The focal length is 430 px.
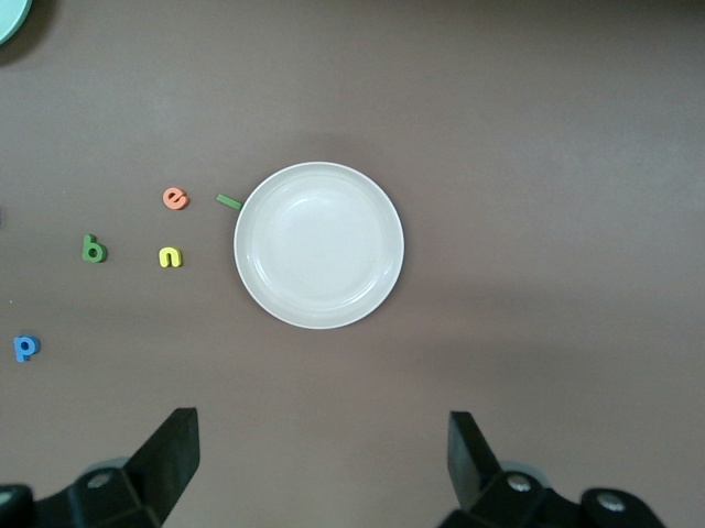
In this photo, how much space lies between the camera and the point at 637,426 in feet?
1.864

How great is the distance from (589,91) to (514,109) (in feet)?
0.299

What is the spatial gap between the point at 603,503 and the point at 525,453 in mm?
547

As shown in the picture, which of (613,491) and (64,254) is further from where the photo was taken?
(64,254)

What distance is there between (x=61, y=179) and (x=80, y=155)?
39 millimetres

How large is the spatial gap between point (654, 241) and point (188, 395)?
24.68 inches

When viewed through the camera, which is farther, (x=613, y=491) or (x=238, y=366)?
(x=238, y=366)

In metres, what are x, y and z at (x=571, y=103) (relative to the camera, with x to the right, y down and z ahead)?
(0.256, -0.192, 0.502)

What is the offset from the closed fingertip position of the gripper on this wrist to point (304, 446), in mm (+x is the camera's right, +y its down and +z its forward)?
(-57, 182, 404)

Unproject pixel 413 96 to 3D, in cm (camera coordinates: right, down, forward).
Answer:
(6.8, -19.9, 49.7)

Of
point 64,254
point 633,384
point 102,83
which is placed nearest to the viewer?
point 102,83

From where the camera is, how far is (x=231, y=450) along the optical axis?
22.37 inches

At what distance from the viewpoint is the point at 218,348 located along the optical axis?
1.788ft

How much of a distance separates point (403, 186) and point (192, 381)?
36.7cm

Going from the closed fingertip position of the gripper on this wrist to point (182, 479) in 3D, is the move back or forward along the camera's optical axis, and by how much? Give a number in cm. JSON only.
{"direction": "back", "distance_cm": 2.8}

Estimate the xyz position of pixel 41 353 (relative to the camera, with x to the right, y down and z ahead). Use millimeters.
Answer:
(-404, 113, 543)

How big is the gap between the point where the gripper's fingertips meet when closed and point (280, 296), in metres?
0.370

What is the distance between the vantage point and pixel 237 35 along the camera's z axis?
48.4 cm

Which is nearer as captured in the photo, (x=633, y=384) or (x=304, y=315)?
(x=304, y=315)

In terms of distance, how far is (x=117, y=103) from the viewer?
0.494 metres

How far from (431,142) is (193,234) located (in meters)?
0.309

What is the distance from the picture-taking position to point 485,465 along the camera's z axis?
0.374ft

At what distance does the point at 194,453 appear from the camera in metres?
0.147

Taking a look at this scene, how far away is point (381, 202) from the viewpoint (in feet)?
1.638

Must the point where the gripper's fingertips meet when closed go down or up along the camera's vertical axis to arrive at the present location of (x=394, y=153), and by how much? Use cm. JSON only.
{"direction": "up", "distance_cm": 19.4}

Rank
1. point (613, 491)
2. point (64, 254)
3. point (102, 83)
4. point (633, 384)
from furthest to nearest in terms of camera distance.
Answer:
point (633, 384)
point (64, 254)
point (102, 83)
point (613, 491)

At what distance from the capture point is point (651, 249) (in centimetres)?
53.1
